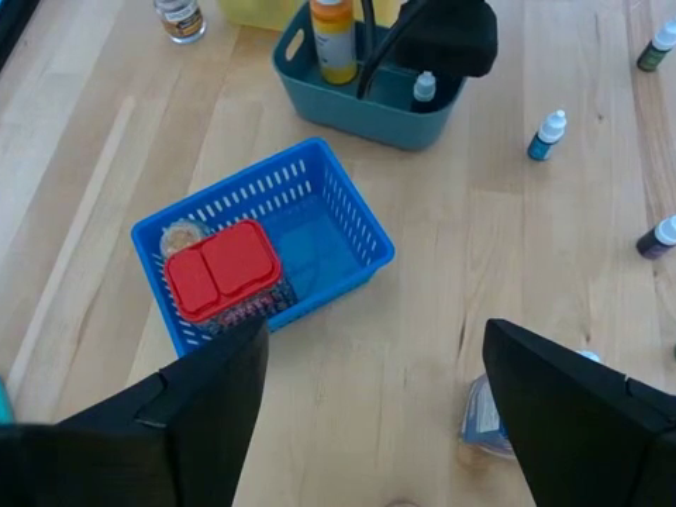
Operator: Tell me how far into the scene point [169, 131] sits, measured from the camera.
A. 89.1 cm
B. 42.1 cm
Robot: B
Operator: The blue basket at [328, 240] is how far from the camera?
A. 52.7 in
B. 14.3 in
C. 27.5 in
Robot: B
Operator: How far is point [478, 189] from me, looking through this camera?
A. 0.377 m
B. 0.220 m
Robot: A
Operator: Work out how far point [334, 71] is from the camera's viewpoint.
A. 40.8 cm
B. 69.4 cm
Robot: A
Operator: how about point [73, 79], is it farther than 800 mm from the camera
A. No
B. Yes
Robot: A
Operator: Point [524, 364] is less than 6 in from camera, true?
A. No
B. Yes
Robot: B
